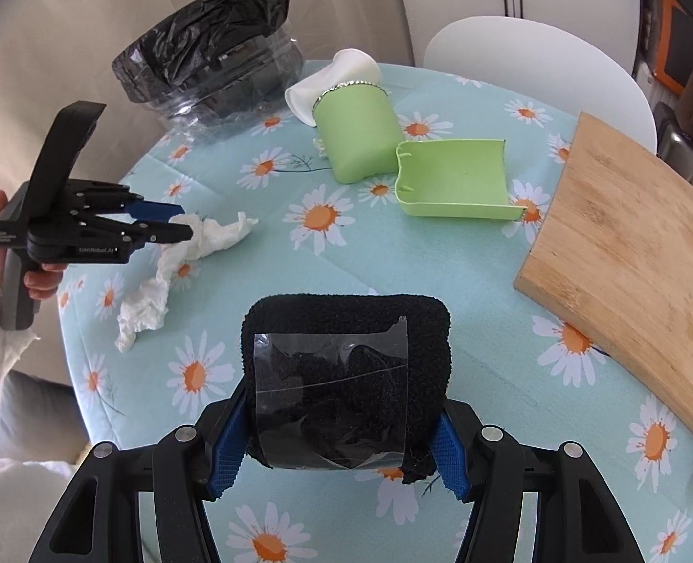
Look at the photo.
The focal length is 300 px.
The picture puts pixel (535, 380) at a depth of 5.5 inches.
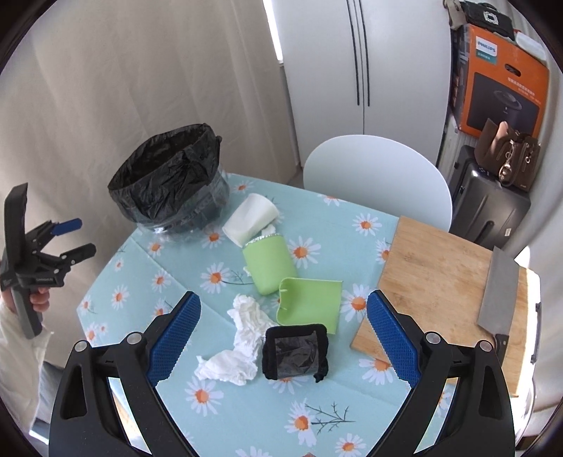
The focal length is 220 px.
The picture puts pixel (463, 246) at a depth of 11.2 inches.
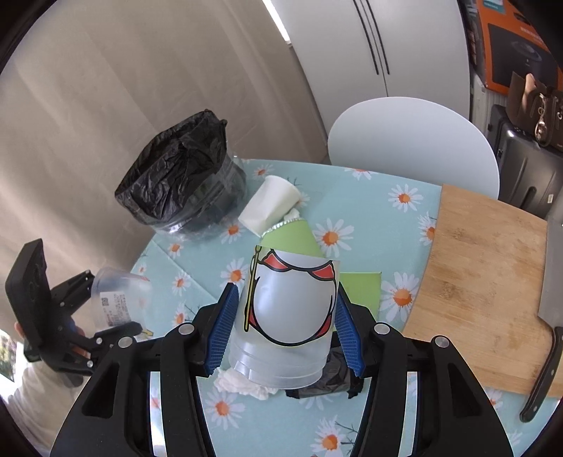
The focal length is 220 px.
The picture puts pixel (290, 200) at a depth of 12.8 inches.
